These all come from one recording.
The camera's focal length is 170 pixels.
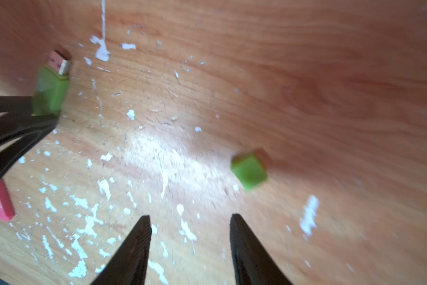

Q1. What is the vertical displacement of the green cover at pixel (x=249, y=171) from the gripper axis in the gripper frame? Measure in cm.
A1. Up 1.4 centimeters.

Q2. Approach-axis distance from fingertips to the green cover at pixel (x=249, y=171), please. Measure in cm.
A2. Approx. 2.4 centimeters.

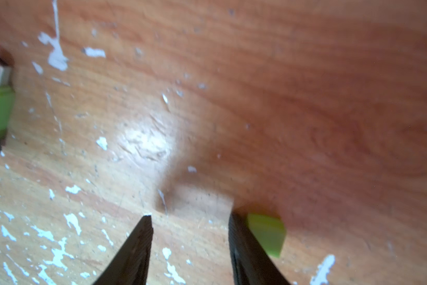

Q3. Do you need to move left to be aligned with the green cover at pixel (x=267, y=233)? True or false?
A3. False.

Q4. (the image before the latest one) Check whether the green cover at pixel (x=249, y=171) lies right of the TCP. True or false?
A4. True.

